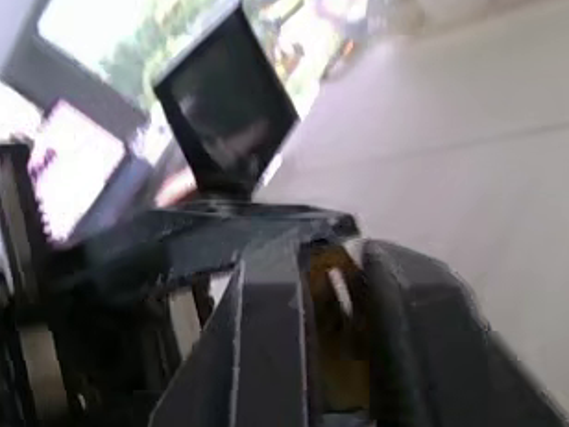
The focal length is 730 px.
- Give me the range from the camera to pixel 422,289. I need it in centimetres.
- Approximately 8.0 cm.
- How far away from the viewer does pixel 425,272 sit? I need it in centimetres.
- About 8.6 cm from the camera.
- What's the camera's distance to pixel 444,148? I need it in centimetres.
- About 45.2 cm from the camera.
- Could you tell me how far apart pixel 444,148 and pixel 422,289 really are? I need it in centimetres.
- Somewhere around 38.4 cm.
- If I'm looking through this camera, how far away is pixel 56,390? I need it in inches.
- That's 6.2 in.
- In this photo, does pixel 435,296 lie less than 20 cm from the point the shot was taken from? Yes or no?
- Yes.
